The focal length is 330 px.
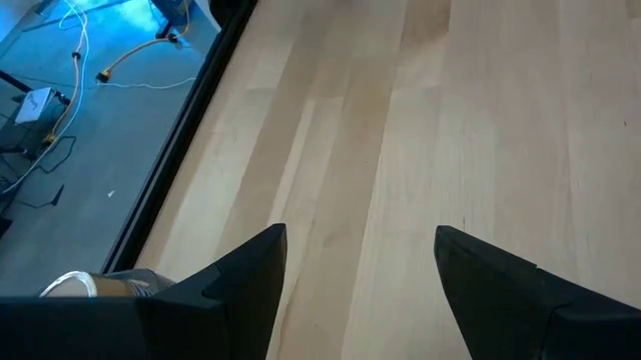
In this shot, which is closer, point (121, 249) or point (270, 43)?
point (121, 249)

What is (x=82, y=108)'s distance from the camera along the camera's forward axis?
8.547 feet

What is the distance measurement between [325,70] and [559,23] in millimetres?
227

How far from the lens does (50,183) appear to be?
2268 millimetres

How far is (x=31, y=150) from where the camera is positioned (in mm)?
2527

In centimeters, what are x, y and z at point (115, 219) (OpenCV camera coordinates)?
(-117.8, 20.4, 182.5)

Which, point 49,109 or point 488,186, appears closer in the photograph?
point 488,186

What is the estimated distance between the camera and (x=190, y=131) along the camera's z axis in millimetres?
410

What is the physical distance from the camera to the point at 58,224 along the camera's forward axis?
2.010m

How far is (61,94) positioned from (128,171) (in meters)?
1.450

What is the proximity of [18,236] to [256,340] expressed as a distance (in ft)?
9.379

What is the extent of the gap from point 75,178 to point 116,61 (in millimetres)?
1186

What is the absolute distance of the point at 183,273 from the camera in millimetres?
315

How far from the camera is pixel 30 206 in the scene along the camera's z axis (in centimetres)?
222.4

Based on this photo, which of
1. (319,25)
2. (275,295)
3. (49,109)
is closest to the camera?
(275,295)

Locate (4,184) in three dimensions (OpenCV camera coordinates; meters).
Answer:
(-2.398, 0.007, 2.416)

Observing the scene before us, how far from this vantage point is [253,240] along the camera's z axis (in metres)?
0.092

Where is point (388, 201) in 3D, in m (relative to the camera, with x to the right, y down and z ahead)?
(0.054, 0.015, 0.270)

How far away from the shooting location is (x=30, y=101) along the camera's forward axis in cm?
271.3

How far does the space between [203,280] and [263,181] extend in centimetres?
26.7

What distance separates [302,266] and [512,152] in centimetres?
19.0

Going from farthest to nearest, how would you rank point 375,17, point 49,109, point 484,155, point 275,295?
point 49,109 > point 375,17 > point 484,155 > point 275,295
